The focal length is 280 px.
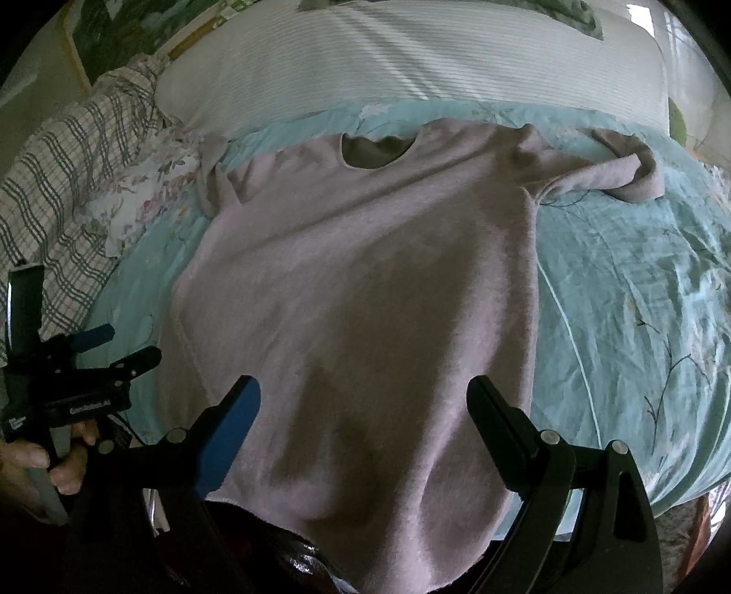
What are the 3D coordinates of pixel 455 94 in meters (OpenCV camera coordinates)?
(0.200, -0.450, 0.462)

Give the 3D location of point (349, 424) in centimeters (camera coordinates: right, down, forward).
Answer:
(-1.1, 9.4, 20.6)

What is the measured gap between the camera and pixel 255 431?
22.3 cm

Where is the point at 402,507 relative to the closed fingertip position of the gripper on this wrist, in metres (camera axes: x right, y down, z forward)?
(0.024, 0.093, 0.015)

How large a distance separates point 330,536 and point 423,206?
0.365m

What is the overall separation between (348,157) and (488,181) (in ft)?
0.829

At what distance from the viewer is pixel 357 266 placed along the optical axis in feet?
1.014

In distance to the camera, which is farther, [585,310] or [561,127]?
[561,127]

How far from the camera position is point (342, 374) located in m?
0.235

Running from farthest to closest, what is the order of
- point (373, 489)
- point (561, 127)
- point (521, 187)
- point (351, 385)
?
1. point (561, 127)
2. point (521, 187)
3. point (351, 385)
4. point (373, 489)

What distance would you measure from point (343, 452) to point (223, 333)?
0.613 feet

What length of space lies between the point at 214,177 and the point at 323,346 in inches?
23.21

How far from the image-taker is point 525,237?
253 millimetres

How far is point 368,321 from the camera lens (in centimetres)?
26.2

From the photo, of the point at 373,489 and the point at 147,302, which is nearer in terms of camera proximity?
the point at 373,489

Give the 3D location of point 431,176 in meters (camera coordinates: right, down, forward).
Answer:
(0.094, -0.176, 0.355)

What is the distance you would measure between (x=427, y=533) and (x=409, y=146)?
19.80 inches

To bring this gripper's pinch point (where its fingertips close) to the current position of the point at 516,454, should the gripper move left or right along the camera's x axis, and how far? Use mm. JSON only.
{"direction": "right", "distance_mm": 45}

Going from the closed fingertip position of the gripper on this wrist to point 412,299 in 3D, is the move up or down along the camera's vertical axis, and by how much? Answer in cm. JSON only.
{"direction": "up", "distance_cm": 4.1}

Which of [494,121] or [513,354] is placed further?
[494,121]

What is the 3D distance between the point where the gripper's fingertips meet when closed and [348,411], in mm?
99

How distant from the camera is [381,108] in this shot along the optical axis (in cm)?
51.9

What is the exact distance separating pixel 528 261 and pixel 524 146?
0.213 m

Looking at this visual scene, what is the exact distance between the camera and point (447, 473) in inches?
6.23

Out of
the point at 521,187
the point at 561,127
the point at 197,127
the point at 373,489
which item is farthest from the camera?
the point at 197,127

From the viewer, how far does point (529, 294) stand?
0.724ft

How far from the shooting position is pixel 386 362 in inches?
9.05
